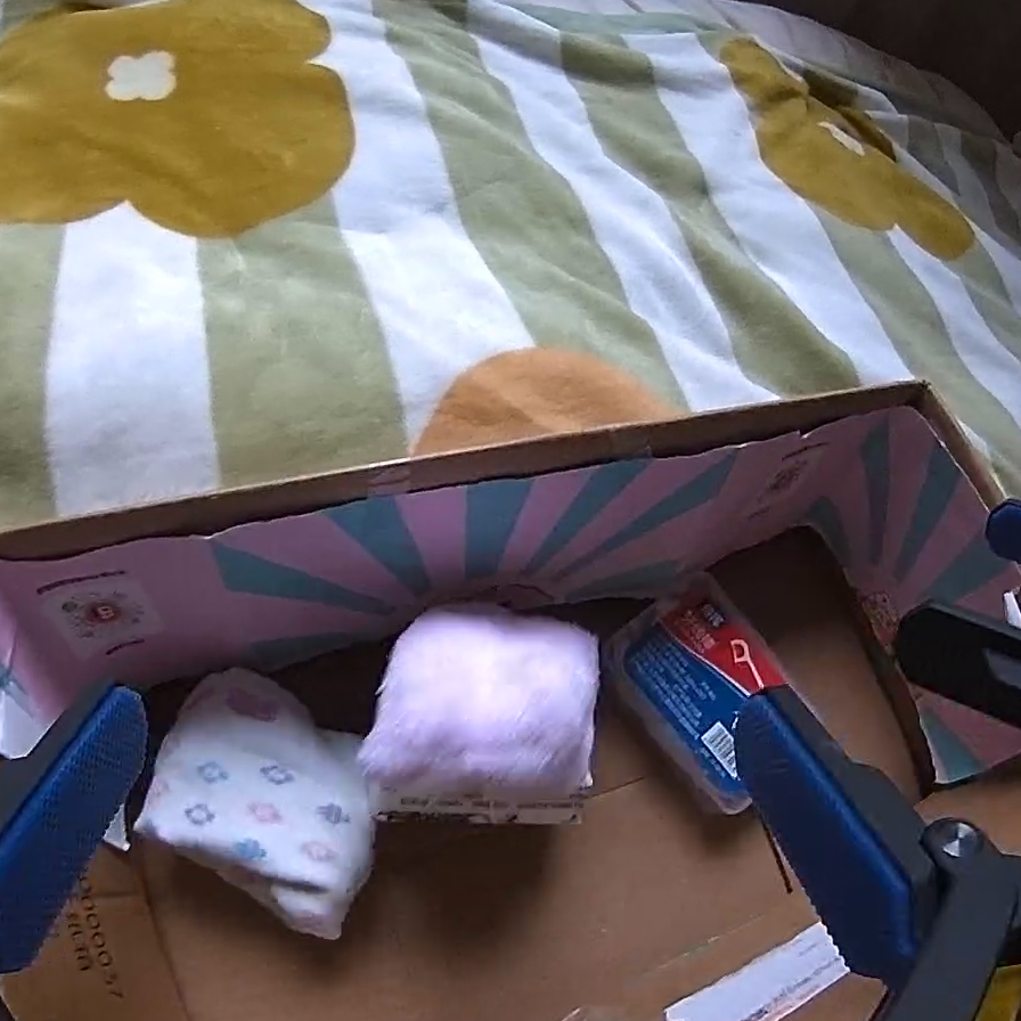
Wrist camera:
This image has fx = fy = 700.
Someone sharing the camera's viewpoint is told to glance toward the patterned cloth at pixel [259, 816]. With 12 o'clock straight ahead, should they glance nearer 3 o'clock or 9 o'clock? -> 9 o'clock.
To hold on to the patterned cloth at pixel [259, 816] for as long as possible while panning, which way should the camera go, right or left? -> Left.
